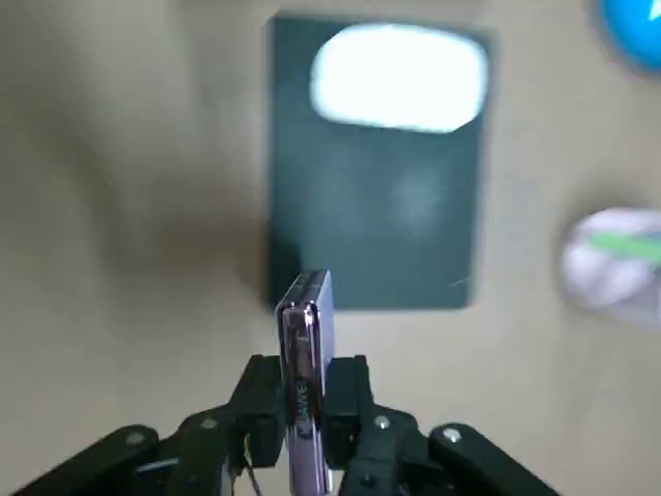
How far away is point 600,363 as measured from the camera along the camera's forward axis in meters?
0.331

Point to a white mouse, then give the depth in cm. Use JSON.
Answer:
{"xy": [400, 76], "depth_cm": 27.0}

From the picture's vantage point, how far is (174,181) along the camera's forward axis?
26.5 cm

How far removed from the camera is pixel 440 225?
293mm

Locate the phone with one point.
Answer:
(304, 350)

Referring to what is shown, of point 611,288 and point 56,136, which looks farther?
point 611,288

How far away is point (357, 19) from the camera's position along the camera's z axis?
10.37 inches

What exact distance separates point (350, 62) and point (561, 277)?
0.228 m

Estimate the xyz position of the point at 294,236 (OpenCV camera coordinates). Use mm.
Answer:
(-27, -11, 281)

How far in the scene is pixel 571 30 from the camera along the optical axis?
11.15 inches

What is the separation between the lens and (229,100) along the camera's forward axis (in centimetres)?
26.1

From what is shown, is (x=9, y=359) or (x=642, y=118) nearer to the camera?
(x=9, y=359)

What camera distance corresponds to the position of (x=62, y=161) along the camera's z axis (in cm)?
25.4

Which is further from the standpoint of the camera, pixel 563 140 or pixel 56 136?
pixel 563 140

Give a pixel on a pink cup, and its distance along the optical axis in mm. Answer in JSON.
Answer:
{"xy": [615, 258], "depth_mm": 300}

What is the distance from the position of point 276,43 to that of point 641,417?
42.4 cm

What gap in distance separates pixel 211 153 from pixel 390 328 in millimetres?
179

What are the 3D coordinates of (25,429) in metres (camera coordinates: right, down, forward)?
(-0.217, 0.125, 0.279)

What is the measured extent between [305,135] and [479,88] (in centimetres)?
12.8

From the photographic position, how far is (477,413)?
324 millimetres
